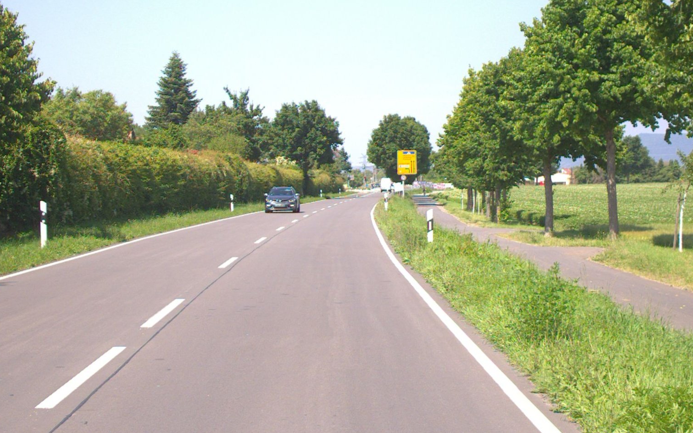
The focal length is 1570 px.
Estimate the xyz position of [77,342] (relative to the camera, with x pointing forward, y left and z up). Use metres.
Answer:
(15.11, 2.60, -1.21)

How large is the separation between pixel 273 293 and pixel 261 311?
282 centimetres

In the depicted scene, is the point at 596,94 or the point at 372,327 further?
the point at 596,94

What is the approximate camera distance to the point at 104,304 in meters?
19.6

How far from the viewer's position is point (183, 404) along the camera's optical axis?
430 inches

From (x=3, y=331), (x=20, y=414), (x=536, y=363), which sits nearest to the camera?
(x=20, y=414)

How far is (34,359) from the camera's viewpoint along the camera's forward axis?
44.7 feet

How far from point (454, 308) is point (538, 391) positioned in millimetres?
7441

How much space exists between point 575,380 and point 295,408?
2033 millimetres

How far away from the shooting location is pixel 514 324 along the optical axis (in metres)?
15.5

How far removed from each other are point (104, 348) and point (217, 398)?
11.9 feet

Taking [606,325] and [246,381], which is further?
[606,325]

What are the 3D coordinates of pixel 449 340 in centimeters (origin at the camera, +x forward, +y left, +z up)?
(1558, -102, -122)

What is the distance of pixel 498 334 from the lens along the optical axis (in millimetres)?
15679

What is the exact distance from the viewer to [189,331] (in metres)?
16.3

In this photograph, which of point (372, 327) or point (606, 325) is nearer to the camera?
point (606, 325)

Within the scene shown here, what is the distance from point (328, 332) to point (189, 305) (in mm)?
3858

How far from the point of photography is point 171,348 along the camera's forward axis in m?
14.8

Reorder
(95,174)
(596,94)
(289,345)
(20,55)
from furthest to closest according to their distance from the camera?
(596,94), (95,174), (20,55), (289,345)

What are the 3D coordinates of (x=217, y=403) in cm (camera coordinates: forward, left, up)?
(1098, 90, -131)

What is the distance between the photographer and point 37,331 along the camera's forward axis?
16251mm

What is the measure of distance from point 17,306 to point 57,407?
29.1 feet

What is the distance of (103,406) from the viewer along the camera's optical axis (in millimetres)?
10843
